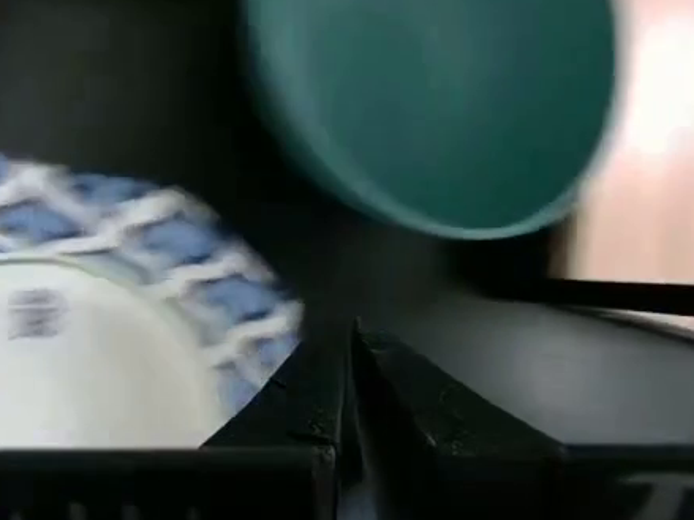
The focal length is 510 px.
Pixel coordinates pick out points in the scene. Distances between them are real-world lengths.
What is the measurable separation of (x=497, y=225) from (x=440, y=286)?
74 millimetres

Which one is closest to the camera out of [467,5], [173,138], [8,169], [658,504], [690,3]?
[658,504]

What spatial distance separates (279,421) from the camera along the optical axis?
0.06 meters

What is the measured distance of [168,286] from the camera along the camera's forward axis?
0.638 feet

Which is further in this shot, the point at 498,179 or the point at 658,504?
the point at 498,179

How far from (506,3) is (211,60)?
0.13 m

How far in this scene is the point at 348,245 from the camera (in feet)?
0.76

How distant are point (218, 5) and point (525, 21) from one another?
0.13m

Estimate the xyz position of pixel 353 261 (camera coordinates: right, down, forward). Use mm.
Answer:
(2, 1, 231)

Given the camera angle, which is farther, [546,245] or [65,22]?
[546,245]

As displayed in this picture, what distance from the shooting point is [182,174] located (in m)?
0.20

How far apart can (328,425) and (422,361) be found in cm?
2.7

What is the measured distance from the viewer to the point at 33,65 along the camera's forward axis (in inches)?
6.73

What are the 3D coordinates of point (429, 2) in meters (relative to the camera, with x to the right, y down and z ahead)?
(0.037, -0.116, 0.234)

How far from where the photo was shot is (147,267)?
191 millimetres

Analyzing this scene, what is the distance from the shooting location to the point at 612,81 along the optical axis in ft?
0.67

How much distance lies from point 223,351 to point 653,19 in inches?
9.98

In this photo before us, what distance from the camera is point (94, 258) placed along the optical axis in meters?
0.18

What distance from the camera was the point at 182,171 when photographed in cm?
19.5

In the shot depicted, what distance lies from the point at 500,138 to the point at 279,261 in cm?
10.5

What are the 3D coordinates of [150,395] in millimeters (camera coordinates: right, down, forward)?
(-74, 52, 189)

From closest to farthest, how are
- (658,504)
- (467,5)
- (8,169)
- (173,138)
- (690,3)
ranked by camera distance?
(658,504) → (8,169) → (173,138) → (467,5) → (690,3)

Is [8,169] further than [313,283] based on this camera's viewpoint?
No
